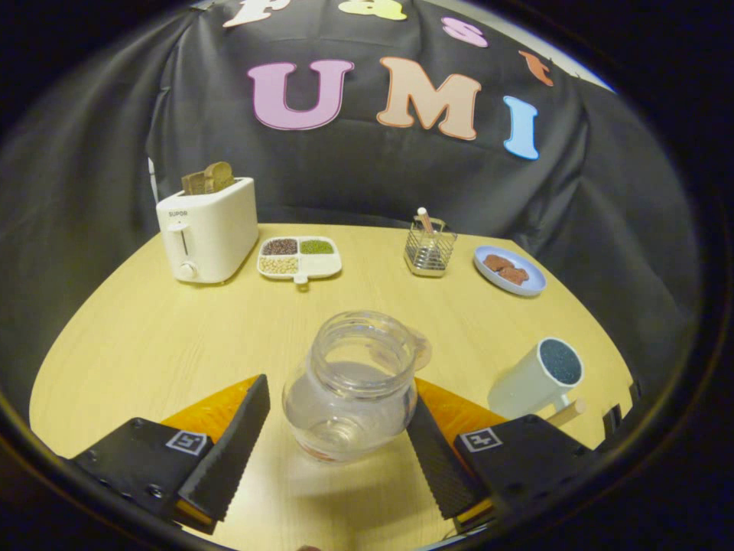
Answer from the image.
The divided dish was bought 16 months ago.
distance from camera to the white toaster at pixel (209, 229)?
31.4 cm

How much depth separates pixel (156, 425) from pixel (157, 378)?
15.3 cm

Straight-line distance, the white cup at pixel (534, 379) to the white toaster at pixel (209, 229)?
47.2 cm

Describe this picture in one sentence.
A gripper's two jaws are on either side of a clear glass jar on a light wooden table, with kitchen items behind it and colorful letters on a black cloth backdrop.

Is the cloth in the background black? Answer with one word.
Yes

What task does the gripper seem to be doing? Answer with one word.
Grasping

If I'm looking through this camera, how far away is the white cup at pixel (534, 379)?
19.7 cm

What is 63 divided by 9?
It is 7.

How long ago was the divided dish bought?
The divided dish was bought 16 months ago.

